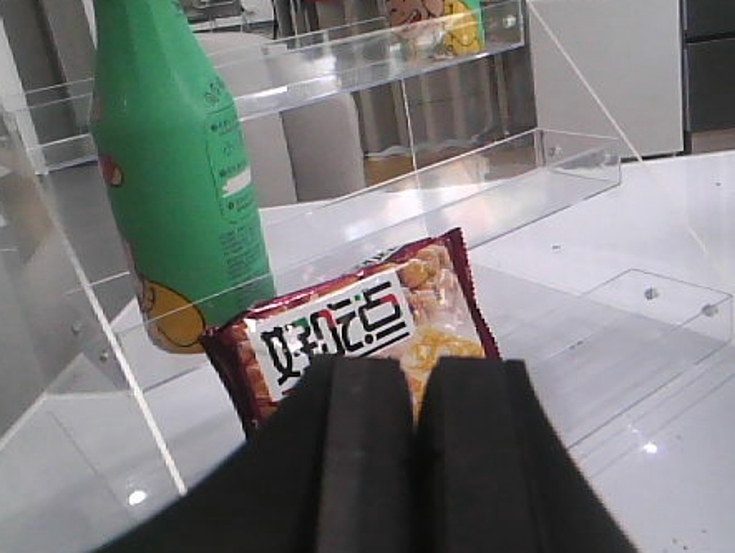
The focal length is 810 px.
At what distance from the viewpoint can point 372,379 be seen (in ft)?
0.359

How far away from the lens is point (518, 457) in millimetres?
90

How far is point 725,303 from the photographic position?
21.13 inches

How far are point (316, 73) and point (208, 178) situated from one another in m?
0.130

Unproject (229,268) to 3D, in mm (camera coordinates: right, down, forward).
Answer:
(-65, -4, 389)

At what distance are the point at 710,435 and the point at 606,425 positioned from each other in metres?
0.055

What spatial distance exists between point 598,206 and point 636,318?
0.246 metres

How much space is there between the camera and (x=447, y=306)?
16.04 inches

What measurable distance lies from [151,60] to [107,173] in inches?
2.20

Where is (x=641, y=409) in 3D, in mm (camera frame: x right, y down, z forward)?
(157, 76, 465)

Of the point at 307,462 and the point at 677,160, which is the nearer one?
the point at 307,462

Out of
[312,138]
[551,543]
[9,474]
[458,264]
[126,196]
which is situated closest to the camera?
[551,543]

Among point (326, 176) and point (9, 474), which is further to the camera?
point (326, 176)

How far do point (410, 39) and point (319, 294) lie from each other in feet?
0.704

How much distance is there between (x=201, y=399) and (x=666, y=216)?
1.444ft

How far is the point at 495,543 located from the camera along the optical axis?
7.6 cm

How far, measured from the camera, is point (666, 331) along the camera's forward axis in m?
0.541

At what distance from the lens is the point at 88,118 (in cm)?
38.1

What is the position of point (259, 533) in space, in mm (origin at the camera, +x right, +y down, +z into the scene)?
(-10, 23, 76)

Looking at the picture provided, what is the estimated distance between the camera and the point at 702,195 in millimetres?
762

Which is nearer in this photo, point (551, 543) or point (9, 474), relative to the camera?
point (551, 543)

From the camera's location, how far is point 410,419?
0.338 ft

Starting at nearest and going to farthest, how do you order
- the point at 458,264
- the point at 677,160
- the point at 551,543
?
the point at 551,543 < the point at 458,264 < the point at 677,160
